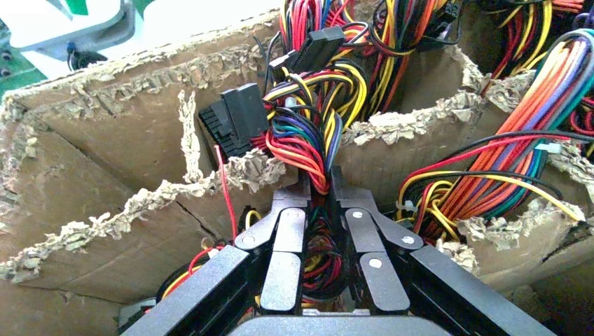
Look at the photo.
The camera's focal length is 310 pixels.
Along the camera's viewing axis, the spot at (414, 19) is 15.9 cm out.
Taking depth into account, the spot at (85, 187) and the spot at (134, 205) are 10.8 cm apart.
Looking through the camera, the spot at (565, 92) is about 10.6 cm away.
The z-distance from the camera to the spot at (69, 307) is 18.2 cm.
Depth-wise, of the spot at (441, 272) and the spot at (134, 205), the nearer is the spot at (441, 272).
